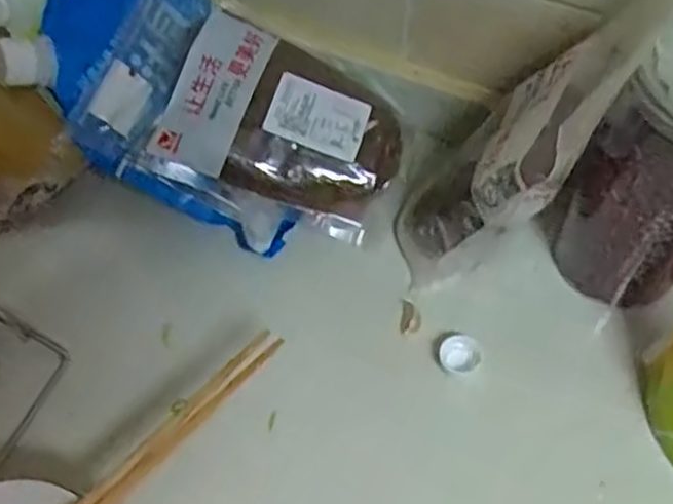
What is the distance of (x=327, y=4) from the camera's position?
0.591 meters

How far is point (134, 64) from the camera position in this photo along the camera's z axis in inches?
19.20

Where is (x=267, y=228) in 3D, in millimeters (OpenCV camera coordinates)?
(-47, -16, 514)

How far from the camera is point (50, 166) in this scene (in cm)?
52.9

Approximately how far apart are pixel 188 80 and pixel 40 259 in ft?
0.559

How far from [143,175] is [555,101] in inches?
10.20

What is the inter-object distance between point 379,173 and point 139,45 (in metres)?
0.181

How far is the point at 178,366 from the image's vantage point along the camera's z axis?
19.11 inches

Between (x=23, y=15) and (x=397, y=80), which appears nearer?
(x=23, y=15)

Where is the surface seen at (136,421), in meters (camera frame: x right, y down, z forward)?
(-0.127, 0.107, 0.474)

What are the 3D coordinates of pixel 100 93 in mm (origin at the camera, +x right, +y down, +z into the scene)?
(-147, -98, 467)

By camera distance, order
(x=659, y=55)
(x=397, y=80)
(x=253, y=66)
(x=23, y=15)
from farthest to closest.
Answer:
(x=397, y=80) > (x=253, y=66) > (x=23, y=15) > (x=659, y=55)

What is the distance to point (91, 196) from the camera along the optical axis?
0.541 m

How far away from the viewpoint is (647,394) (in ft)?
1.513

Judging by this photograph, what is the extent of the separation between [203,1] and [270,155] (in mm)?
147

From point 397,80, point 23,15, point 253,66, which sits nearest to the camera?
point 23,15

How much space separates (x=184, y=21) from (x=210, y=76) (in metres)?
0.077

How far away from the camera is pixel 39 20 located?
1.501 feet

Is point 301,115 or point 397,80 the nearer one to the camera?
point 301,115

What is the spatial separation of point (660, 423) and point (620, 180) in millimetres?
146

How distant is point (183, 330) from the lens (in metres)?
0.496

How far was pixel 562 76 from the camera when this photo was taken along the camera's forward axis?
16.58 inches

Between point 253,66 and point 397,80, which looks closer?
point 253,66
